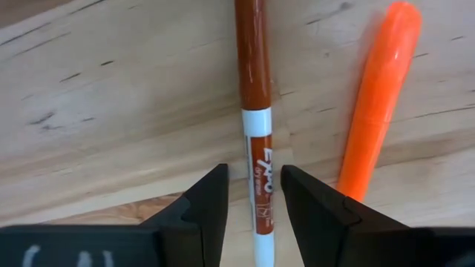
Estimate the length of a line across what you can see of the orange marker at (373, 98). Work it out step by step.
Physical span ≈ 1.5 cm
Opposite edges: (358, 93), (394, 105)
Span in pixels = sqrt((394 - 358)^2 + (105 - 93)^2) = 38 px
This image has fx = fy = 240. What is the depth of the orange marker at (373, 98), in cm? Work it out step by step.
Distance from the camera = focal length * physical span / span in pixels = 240 * 1.5 / 38 = 9.5 cm
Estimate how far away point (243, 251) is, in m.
0.14
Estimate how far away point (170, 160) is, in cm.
12.0
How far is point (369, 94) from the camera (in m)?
0.10
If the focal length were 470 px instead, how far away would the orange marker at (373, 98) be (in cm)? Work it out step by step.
Distance from the camera = focal length * physical span / span in pixels = 470 * 1.5 / 38 = 18.6 cm
